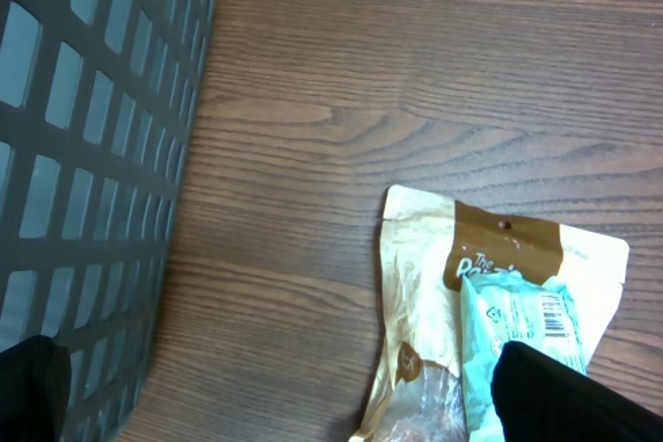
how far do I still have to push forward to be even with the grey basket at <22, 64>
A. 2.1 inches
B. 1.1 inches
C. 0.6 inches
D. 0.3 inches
A. 2.1 inches
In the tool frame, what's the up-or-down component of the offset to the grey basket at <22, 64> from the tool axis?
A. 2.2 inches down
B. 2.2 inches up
B. 2.2 inches up
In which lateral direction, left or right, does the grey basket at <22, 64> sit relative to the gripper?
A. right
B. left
B. left
